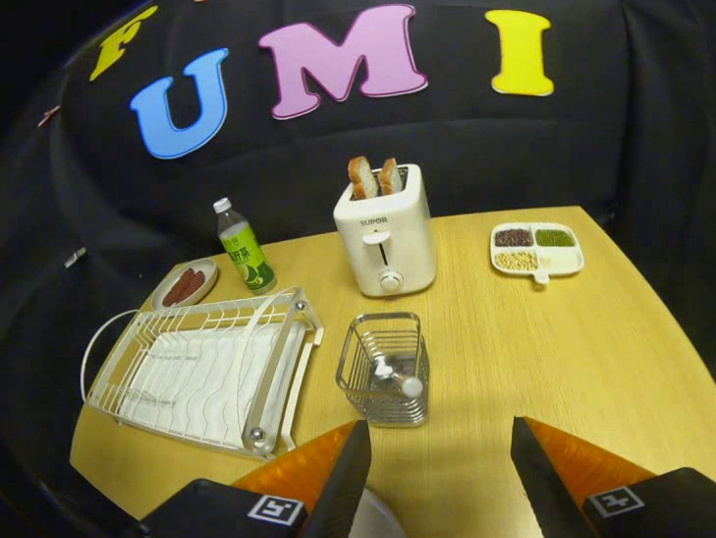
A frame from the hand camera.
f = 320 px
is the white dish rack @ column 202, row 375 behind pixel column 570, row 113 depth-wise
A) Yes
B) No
B
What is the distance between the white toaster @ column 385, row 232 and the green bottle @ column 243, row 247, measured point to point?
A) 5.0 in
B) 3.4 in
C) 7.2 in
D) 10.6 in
D
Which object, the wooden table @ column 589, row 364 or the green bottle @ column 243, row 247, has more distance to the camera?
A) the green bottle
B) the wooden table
A
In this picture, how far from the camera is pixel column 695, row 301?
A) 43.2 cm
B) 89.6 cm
A
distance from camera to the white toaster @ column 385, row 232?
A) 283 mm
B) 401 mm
B
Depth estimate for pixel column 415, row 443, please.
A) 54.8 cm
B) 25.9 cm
B
